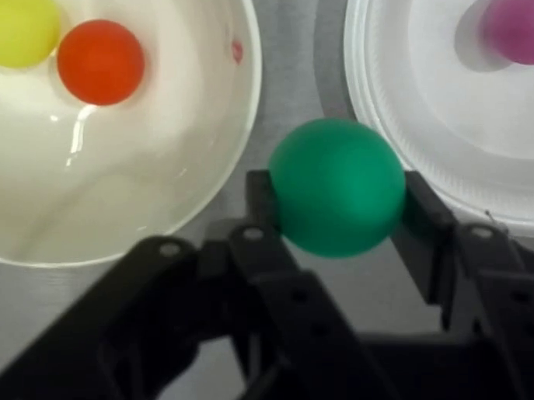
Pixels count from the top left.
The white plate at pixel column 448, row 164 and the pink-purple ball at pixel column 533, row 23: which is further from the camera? white plate
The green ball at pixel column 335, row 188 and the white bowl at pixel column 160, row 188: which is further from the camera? white bowl
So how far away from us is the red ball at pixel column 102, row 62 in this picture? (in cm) 25.2
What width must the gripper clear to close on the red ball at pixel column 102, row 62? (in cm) 3.9
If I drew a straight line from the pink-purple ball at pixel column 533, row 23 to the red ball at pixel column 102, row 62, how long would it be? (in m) 0.192
